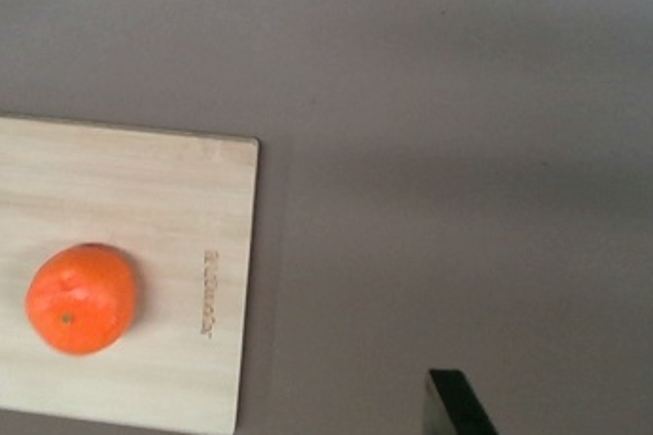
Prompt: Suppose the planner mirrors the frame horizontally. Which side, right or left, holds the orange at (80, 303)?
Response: right

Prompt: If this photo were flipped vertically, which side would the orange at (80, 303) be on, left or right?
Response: left

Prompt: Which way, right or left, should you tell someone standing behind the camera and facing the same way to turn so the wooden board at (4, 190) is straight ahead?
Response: left

